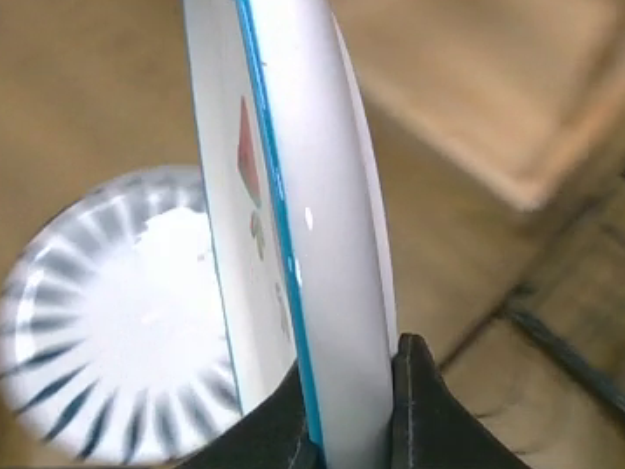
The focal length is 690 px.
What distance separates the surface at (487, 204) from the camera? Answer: 51.1 centimetres
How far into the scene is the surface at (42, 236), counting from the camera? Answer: 50.8 centimetres
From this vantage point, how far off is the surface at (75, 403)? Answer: 47.1 centimetres
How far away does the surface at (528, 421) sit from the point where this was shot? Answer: 46.4 centimetres
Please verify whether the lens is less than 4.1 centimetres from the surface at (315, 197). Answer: no
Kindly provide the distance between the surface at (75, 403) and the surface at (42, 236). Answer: 12.2 centimetres
